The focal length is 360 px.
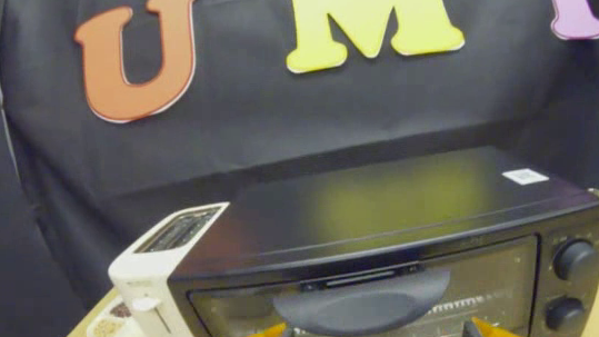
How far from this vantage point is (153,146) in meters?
0.726

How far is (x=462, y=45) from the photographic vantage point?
64.1 cm

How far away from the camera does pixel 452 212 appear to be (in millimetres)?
225

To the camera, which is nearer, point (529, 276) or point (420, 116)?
point (529, 276)

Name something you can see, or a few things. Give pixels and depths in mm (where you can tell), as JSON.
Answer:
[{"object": "black toaster oven", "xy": [393, 260], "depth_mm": 197}, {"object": "small white dish", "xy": [110, 330], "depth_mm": 430}, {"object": "white toaster", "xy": [160, 283]}]

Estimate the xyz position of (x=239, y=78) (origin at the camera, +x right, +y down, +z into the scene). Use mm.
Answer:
(-124, -202, 696)

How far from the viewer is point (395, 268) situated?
197 mm

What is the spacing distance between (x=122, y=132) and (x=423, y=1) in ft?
2.306

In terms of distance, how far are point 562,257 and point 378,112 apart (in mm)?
524

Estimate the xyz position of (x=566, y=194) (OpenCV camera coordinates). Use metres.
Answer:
(0.182, 0.017, 0.203)

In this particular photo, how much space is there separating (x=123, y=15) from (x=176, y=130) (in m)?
0.361

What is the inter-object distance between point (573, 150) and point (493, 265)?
2.189ft

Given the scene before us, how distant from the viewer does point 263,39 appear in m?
0.688

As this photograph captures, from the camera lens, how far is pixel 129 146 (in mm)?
733

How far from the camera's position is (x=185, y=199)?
73.2 cm

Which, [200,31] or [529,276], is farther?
[200,31]

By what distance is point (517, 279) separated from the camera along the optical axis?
19.2 cm

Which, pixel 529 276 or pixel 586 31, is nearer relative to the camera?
pixel 529 276
